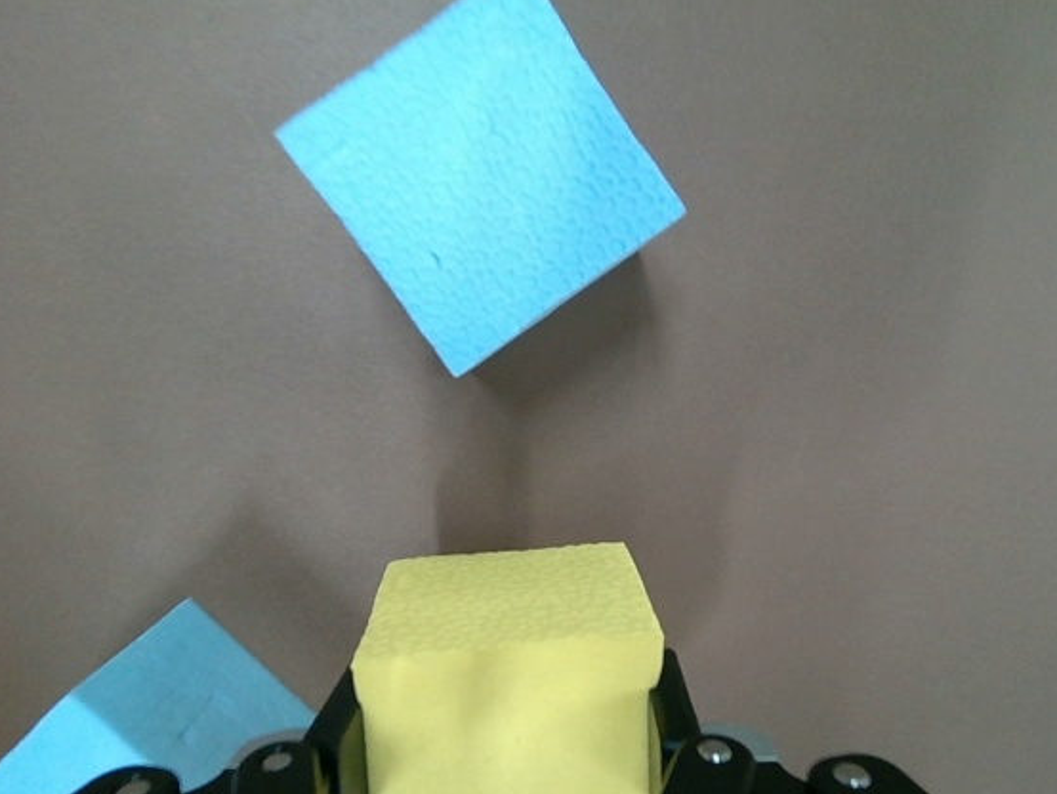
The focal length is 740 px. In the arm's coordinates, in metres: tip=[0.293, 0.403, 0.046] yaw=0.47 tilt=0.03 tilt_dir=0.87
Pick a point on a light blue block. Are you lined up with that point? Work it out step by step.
Light blue block: pixel (476, 159)
Where the gripper would land: (514, 684)
Offset right in the image ≈ -0.005 m
Offset up in the image ≈ 0.111 m
Image right, in the arm's axes = (cos(yaw), sin(yaw)) = (cos(0.47), sin(0.47)) = (0.892, 0.453)
Image up, in the arm's axes = (-sin(yaw), cos(yaw)) = (-0.453, 0.892)
Move = offset right * image right + offset up * image up = -0.005 * (0.892, 0.453) + 0.111 * (-0.453, 0.892) = (-0.055, 0.097) m
Goal = tip + move = (0.293, 0.403) + (-0.055, 0.097) = (0.238, 0.500) m
Length of the move = sqrt((-0.055)^2 + 0.097^2) = 0.112 m
Lined up (within 0.02 m)? 0.112 >= 0.02, so no
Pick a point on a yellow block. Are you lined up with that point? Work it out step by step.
Yellow block: pixel (506, 668)
Where the gripper would land: (514, 684)
Offset right in the image ≈ 0.000 m
Offset up in the image ≈ 0.019 m
Image right, in the arm's axes = (cos(yaw), sin(yaw)) = (cos(0.47), sin(0.47)) = (0.892, 0.453)
Image up, in the arm's axes = (-sin(yaw), cos(yaw)) = (-0.453, 0.892)
Move = offset right * image right + offset up * image up = 0.000 * (0.892, 0.453) + 0.019 * (-0.453, 0.892) = (-0.009, 0.017) m
Goal = tip + move = (0.293, 0.403) + (-0.009, 0.017) = (0.284, 0.420) m
Length of the move = sqrt((-0.009)^2 + 0.017^2) = 0.019 m
Lined up (within 0.02 m)? 0.019 < 0.02, so yes
